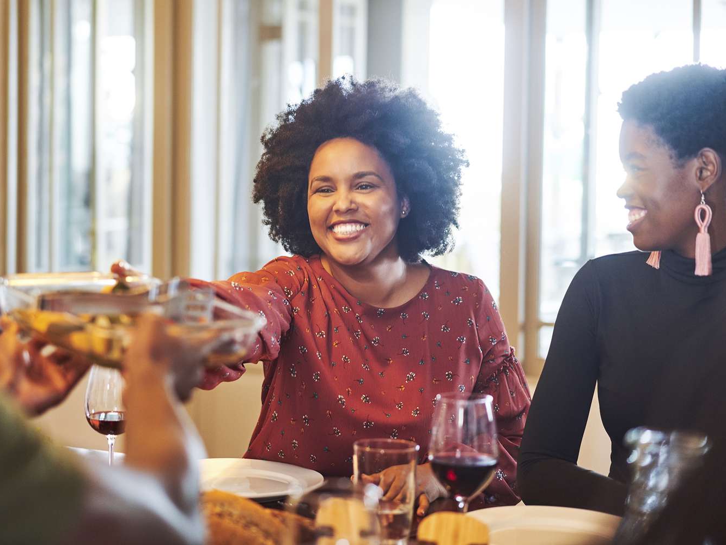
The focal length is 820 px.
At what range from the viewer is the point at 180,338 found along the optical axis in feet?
2.29

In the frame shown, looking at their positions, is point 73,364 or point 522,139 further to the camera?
point 522,139

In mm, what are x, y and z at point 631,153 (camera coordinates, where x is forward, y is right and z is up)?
(1669, 545, 242)

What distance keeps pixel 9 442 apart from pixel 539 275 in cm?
272

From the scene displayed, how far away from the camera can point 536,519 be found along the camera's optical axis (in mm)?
1103

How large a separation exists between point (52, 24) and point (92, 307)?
11.0 feet

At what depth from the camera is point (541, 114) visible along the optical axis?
3038 mm

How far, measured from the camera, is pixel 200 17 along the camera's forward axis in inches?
138

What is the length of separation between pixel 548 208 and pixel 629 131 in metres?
1.43

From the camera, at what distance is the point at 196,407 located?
3.22 m

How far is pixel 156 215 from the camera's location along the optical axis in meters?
3.50

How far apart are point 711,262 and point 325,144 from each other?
0.92 meters

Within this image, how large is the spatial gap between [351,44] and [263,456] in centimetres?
226

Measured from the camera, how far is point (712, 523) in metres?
0.70

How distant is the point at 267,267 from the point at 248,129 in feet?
6.19

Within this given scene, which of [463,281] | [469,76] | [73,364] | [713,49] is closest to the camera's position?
[73,364]

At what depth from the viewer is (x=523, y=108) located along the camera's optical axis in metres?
3.04

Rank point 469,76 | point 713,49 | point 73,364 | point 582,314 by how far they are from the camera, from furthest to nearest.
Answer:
point 469,76 > point 713,49 > point 582,314 > point 73,364

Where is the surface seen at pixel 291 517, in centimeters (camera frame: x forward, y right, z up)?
(73, -6, -22)

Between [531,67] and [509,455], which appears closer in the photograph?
[509,455]

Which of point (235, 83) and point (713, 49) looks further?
point (235, 83)

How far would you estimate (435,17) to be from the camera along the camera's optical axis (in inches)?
138

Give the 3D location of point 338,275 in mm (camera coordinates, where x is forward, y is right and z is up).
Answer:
(1990, -60, -7)
